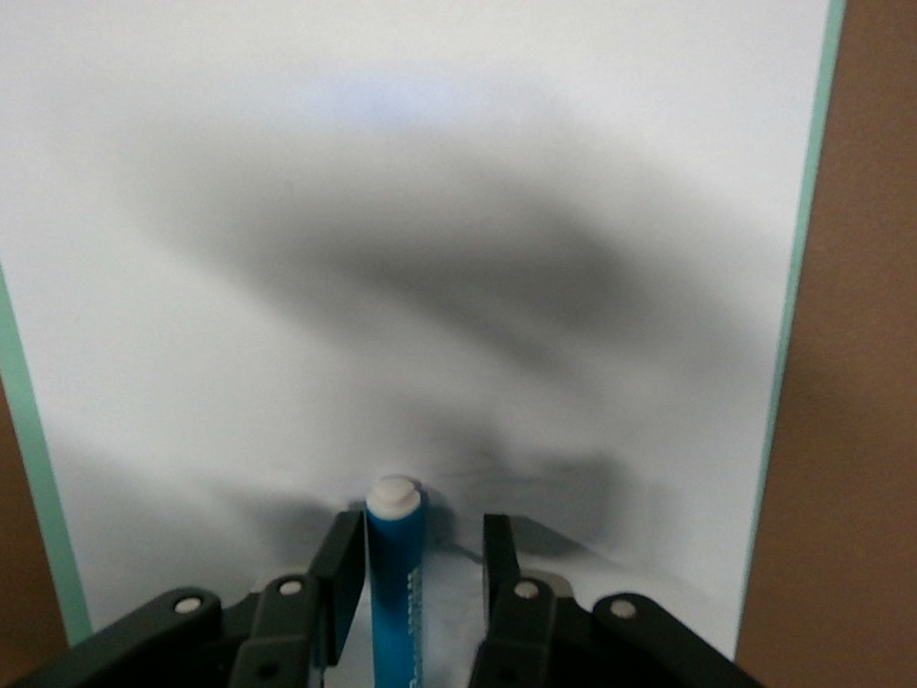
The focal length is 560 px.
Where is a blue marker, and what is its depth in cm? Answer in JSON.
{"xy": [396, 572], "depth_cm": 15.8}
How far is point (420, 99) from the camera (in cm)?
13.4
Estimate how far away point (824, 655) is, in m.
0.17
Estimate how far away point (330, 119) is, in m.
0.14
